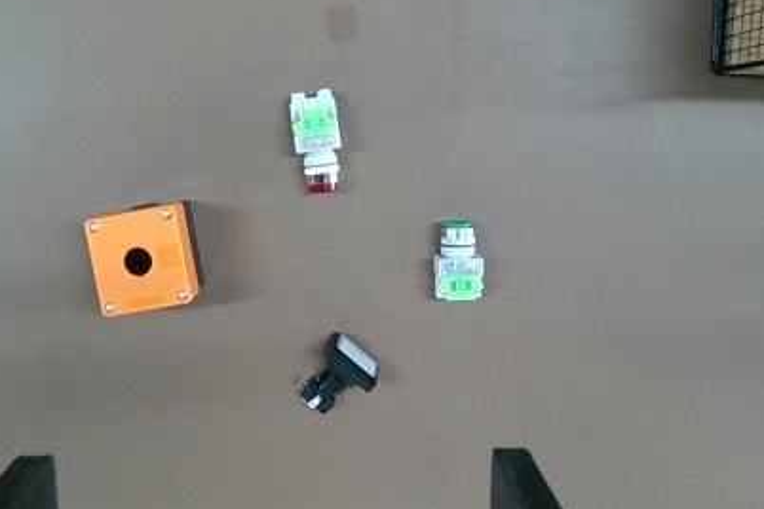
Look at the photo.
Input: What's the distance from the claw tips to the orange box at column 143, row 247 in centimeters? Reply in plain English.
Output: The gap from the gripper tips to the orange box at column 143, row 247 is around 41.7 cm.
